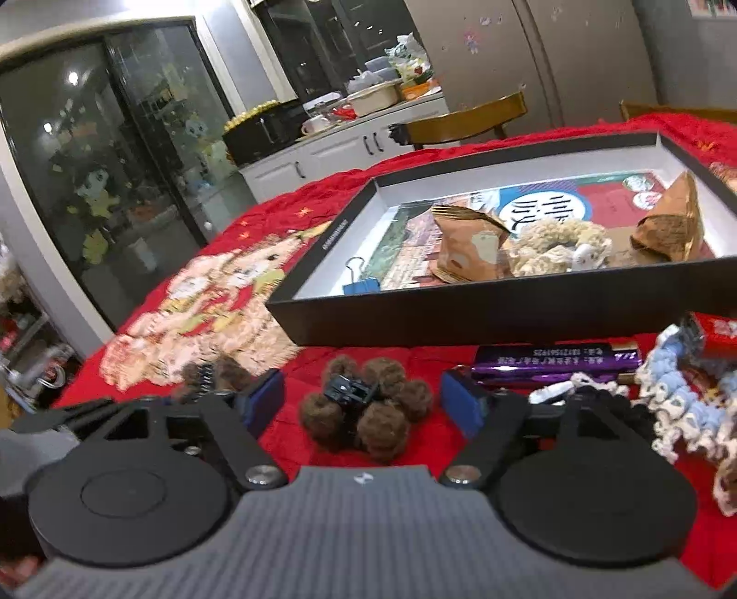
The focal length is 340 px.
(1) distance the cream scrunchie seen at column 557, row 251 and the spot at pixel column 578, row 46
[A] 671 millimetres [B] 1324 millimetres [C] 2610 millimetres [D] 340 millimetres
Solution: B
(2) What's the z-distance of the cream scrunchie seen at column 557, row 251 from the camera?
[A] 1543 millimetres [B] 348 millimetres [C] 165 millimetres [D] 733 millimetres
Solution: C
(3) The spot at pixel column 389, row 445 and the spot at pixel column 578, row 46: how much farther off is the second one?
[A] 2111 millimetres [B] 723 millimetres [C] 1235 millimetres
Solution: B
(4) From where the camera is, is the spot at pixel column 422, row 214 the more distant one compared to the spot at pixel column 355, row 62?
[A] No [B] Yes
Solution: A
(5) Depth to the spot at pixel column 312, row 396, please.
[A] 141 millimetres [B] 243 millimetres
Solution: A
